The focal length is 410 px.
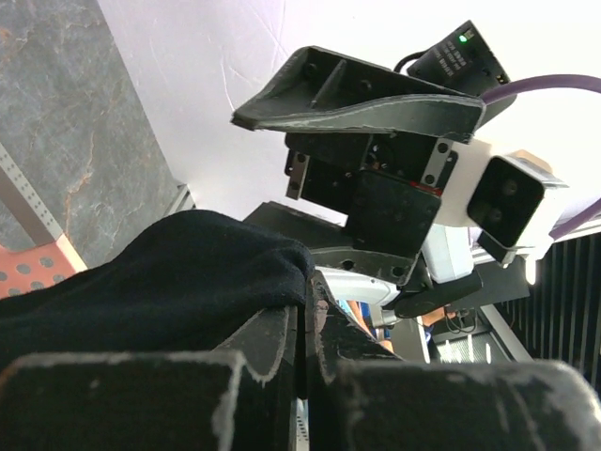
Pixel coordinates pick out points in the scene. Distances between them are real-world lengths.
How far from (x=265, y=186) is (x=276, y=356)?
71.3 centimetres

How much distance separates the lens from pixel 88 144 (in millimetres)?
478

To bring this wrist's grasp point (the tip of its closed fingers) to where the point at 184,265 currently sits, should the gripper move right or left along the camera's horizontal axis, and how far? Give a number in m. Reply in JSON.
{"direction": "left", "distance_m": 0.042}

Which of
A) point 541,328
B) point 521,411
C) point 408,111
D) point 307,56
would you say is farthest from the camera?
point 541,328

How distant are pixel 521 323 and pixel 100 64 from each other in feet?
15.590

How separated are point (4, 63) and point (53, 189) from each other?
0.119 meters

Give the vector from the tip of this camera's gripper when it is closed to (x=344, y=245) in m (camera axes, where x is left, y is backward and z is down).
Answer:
(-0.025, -0.088, -0.007)

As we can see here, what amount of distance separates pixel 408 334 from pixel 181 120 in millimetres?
763

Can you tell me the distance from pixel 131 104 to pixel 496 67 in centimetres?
53.9

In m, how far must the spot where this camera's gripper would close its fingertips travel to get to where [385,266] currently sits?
0.113

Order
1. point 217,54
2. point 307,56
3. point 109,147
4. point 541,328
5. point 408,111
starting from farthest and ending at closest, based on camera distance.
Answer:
point 541,328 → point 217,54 → point 109,147 → point 307,56 → point 408,111

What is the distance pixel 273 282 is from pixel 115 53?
62.4cm

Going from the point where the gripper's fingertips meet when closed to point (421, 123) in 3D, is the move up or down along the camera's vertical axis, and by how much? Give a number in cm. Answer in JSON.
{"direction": "up", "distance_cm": 7.0}

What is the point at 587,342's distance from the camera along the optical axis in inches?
131.59

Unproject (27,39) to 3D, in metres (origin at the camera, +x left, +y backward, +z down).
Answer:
(0.277, -0.414, -0.189)

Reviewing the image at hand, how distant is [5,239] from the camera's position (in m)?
0.322

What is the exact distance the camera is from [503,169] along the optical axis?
0.229m

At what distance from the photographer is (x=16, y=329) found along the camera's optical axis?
0.414ft

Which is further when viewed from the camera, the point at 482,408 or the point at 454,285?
the point at 454,285

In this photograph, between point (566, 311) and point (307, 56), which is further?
point (566, 311)

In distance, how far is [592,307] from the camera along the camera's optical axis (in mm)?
3234

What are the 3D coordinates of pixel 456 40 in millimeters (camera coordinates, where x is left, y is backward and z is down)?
(-105, -269, -124)

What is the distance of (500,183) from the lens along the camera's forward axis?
23.0 cm

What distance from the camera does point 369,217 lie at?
0.250 m

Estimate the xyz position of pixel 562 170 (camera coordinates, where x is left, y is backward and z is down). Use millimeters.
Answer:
(-512, -779, -108)

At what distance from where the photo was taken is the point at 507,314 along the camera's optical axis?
450.3 cm

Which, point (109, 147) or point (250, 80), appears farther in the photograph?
point (250, 80)
